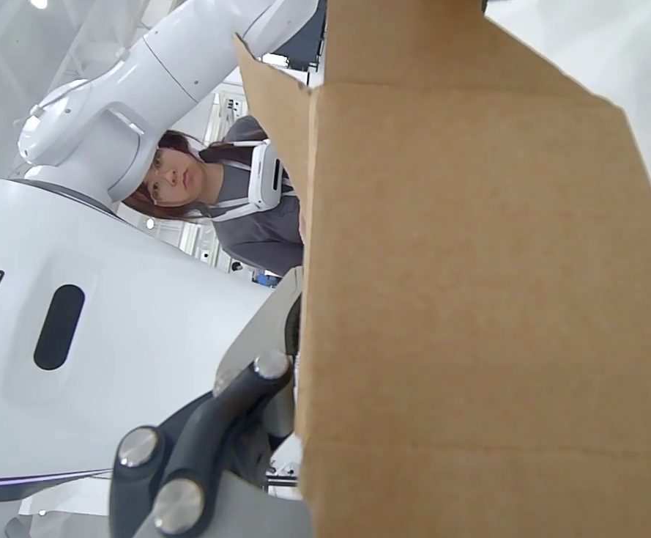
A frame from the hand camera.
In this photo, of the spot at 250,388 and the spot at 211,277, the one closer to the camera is the spot at 250,388.
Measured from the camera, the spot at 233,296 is 15.3 inches away.
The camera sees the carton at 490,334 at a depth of 2.3 inches.
